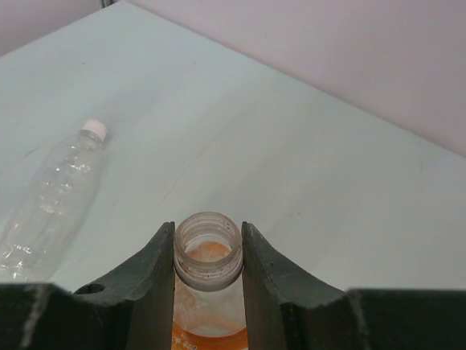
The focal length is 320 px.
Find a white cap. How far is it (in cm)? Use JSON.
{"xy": [93, 125], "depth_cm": 40.5}
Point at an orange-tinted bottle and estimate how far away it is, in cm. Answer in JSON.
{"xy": [210, 342], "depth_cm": 14.9}
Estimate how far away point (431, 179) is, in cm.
42.3
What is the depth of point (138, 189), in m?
0.402
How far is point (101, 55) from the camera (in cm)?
56.8
